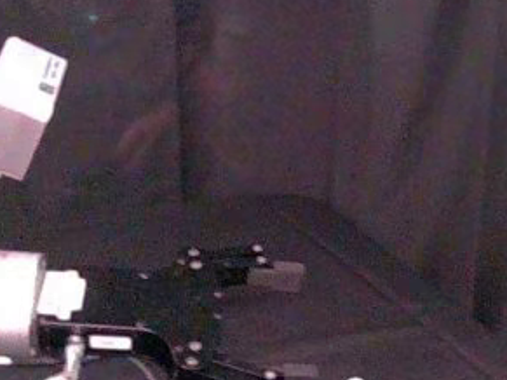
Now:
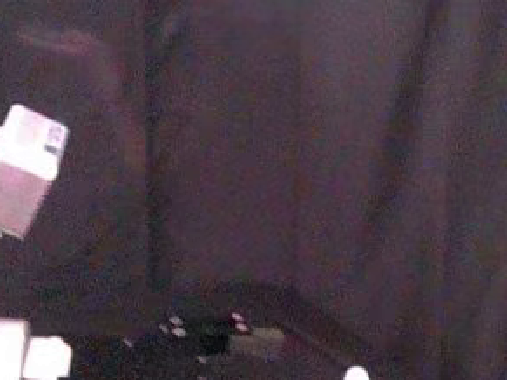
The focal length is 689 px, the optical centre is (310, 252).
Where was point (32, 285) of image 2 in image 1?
[64, 192]
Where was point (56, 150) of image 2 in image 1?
[52, 88]
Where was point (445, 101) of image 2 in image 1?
[495, 3]
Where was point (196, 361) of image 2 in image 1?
[212, 295]
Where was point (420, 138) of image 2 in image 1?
[467, 43]
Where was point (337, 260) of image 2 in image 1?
[373, 171]
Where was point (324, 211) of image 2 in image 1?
[362, 120]
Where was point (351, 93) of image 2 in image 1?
out of view
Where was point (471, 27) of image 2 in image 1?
out of view
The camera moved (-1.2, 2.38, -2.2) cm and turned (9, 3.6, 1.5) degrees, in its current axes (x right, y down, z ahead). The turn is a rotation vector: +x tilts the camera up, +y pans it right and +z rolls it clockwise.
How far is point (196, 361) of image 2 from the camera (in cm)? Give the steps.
In image 1: (212, 295)
Lens distortion: small
Without the rotation = (212, 295) rotated by (-9, -3.6, -1.5) degrees = (167, 410)
Disparity in y = 410 − 361 = 49 px
Pixels from centre = 410 − 252 = 158 px
Depth = (focal length × move down − pixels from centre × move ahead) ÷ disparity = (689 × 2.38 − 158 × (-2.2)) ÷ 49 = (1639.82 − (-347.6)) ÷ 49 = 1987.42 ÷ 49 = 40.6 cm
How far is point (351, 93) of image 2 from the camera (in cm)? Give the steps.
In image 1: out of view, so can't triangulate
Depth ≈ 86.9 cm
